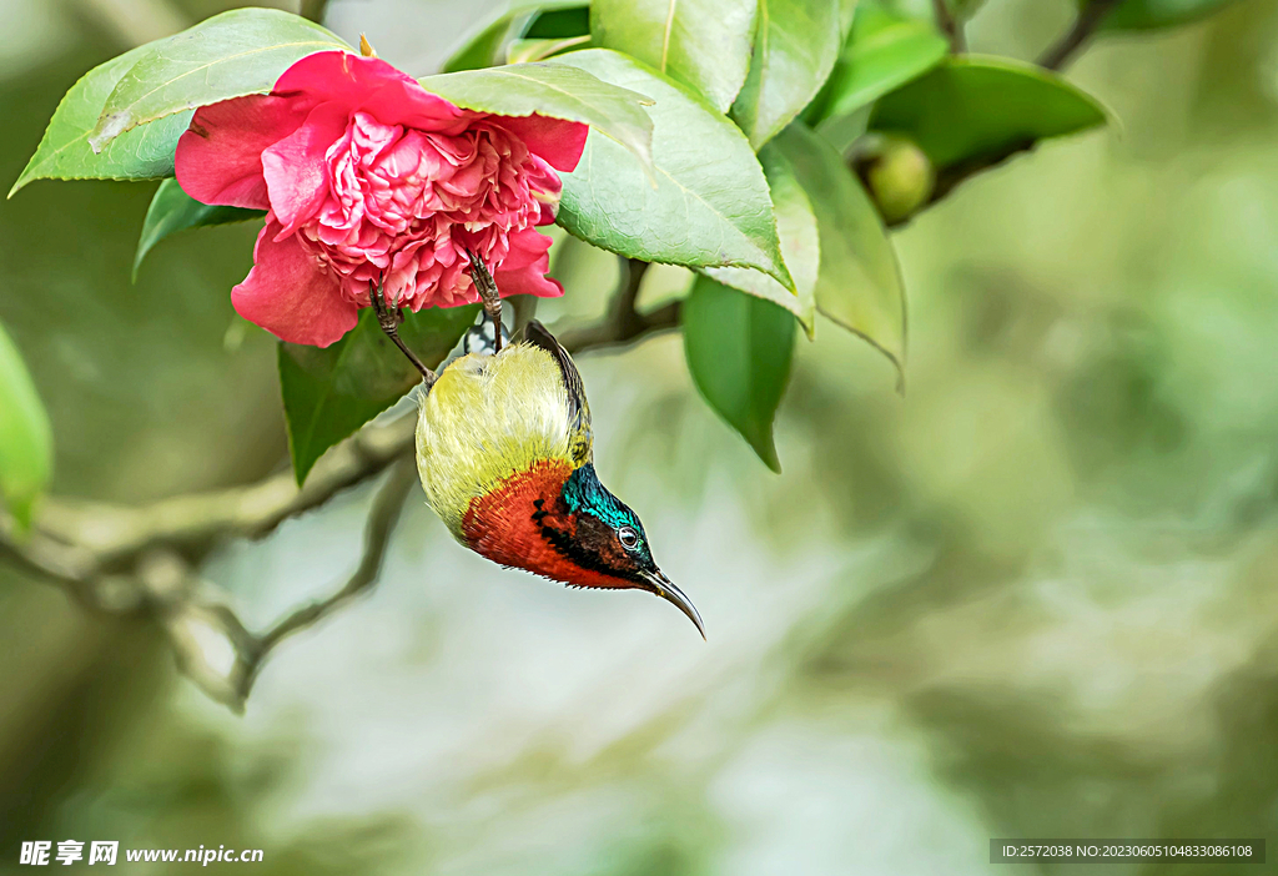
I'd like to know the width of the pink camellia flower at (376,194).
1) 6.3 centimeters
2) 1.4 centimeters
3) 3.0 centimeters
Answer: 1
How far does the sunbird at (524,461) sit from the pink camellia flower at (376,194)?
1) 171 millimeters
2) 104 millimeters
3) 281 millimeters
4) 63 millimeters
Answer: 4
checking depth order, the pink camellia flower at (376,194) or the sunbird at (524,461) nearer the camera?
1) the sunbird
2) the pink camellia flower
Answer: 2
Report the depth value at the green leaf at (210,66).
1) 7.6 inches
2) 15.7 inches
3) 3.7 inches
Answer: 1
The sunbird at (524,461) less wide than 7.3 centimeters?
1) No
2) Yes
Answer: 2
